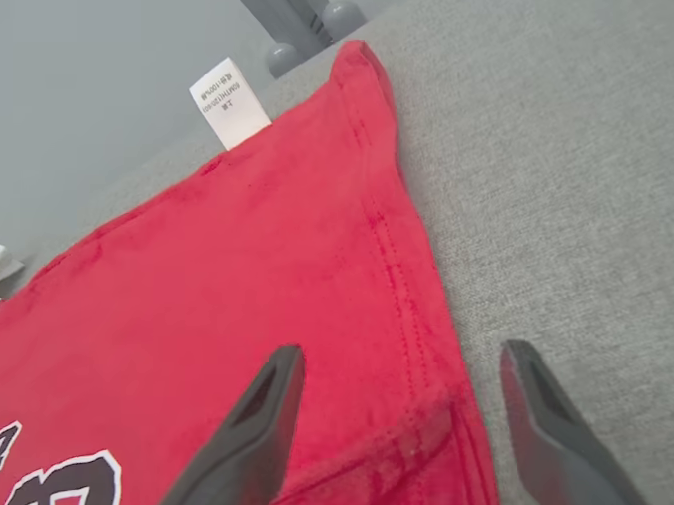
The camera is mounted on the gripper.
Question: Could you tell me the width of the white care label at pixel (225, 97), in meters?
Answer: The white care label at pixel (225, 97): about 0.025 meters.

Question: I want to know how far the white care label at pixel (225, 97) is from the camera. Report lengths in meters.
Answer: It's roughly 0.217 meters from the lens.

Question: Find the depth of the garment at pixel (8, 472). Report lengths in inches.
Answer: The camera is 8.4 inches from the garment at pixel (8, 472).

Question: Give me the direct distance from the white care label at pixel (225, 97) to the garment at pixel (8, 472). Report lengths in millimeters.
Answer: I get 190 millimeters.

